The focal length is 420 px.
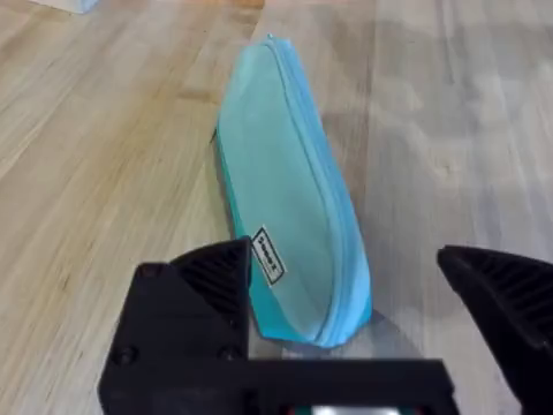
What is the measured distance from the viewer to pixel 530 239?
353 millimetres

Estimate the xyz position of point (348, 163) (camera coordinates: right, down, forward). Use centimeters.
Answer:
(6.3, -3.9, 37.2)

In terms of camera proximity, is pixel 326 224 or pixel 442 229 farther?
pixel 442 229

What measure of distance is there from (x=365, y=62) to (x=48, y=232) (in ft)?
1.187

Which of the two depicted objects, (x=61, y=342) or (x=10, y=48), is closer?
(x=61, y=342)

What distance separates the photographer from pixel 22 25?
419mm

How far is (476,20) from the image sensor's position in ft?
1.860

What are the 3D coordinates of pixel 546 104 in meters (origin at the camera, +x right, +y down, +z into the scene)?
(0.293, -0.112, 0.474)

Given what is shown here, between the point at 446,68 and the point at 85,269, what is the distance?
43.0 centimetres

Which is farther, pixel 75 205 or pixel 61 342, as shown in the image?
pixel 75 205

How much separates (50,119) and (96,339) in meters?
0.202

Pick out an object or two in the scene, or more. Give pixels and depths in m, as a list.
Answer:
- bag (292, 231): 0.236 m

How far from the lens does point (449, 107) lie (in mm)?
443

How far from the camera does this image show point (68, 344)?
245 millimetres

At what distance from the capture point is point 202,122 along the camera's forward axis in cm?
37.5

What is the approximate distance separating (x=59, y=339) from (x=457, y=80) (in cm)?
45.9

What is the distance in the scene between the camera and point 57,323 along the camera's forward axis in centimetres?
25.1

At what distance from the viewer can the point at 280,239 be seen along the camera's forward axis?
9.44 inches
